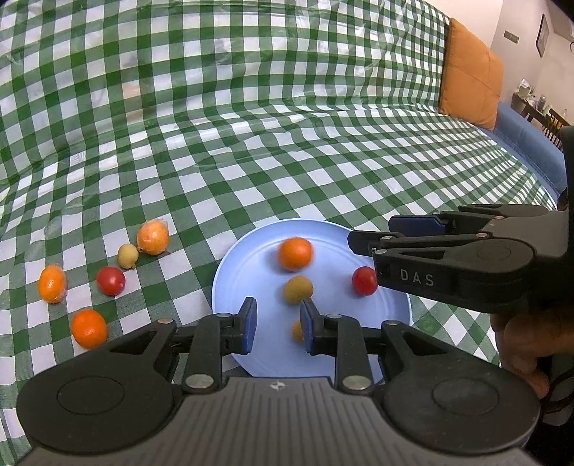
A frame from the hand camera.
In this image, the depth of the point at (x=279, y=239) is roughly 306 millimetres.
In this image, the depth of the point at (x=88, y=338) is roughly 186 millimetres.
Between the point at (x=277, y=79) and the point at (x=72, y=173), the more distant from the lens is the point at (x=277, y=79).
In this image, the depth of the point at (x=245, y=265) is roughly 281 millimetres.
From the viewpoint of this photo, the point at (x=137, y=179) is 352 millimetres away.
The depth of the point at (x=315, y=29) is 472 millimetres.
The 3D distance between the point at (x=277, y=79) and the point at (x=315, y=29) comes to 162 millimetres.
